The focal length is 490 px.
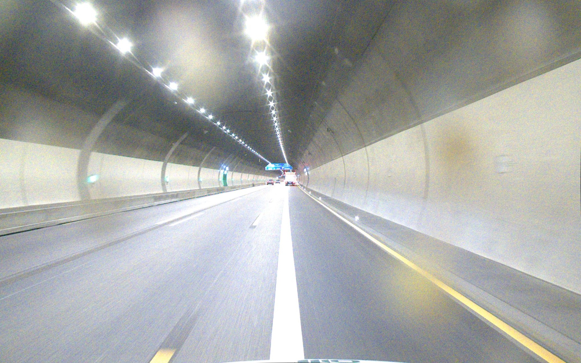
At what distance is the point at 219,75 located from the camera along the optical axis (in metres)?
33.0

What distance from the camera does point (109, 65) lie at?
24487 mm

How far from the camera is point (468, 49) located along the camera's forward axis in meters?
9.57

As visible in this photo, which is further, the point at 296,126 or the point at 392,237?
the point at 296,126

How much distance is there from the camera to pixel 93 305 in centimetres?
599

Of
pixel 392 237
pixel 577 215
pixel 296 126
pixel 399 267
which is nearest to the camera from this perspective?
pixel 577 215

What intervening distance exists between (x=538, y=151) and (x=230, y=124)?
171 feet

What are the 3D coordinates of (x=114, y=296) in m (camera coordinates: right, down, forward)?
(-2.38, 1.49, 6.46)

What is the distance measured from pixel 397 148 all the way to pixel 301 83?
11.1m

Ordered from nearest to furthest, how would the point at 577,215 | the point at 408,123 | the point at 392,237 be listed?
the point at 577,215 < the point at 392,237 < the point at 408,123

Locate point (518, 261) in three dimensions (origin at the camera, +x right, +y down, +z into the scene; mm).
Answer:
(3693, 1308, 8095)

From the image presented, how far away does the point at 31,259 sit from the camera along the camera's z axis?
924 cm

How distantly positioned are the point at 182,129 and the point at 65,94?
23.4 meters

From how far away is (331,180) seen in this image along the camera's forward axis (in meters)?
44.7

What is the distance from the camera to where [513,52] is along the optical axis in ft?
26.7

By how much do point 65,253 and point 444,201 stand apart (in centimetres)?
896

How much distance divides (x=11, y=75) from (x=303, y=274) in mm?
16860

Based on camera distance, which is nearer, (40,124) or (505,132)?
(505,132)

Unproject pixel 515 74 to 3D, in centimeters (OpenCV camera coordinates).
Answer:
(375, -169, 833)

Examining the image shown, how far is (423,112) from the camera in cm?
1375

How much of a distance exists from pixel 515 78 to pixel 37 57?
18377mm

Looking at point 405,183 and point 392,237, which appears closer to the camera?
point 392,237

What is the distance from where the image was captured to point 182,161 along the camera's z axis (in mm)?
57428
